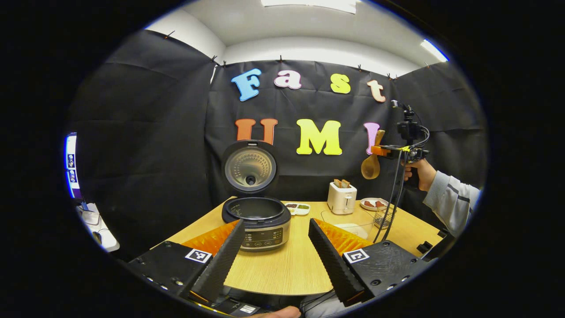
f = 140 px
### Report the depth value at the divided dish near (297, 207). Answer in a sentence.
I'd say 764 mm.

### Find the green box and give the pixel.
There isn't a green box in this view.

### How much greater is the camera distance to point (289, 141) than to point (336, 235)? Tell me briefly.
About 899 mm.

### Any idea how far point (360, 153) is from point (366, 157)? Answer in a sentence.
My estimate is 61 mm.

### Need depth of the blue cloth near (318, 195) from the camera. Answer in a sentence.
No blue cloth in view, so I can't say.

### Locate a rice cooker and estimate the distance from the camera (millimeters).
(261, 220), 357 mm

